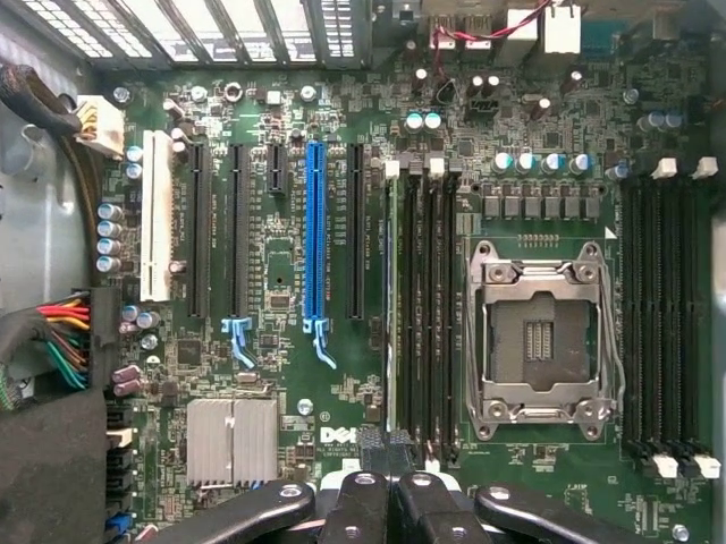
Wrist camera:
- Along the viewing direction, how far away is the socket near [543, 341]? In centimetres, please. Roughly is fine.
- 23 cm.
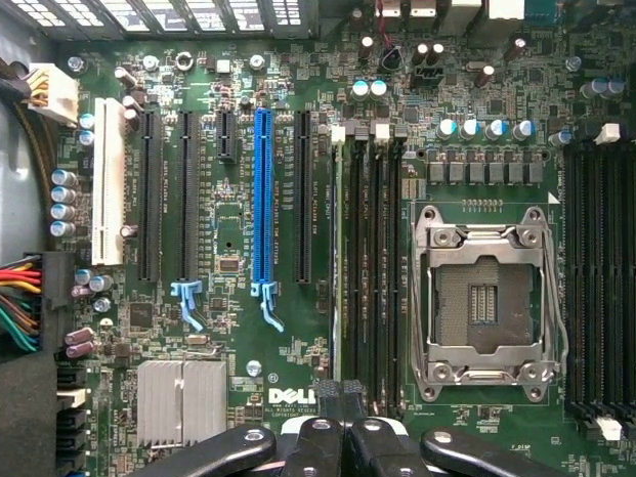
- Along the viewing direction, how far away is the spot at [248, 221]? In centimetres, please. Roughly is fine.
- 22 cm.
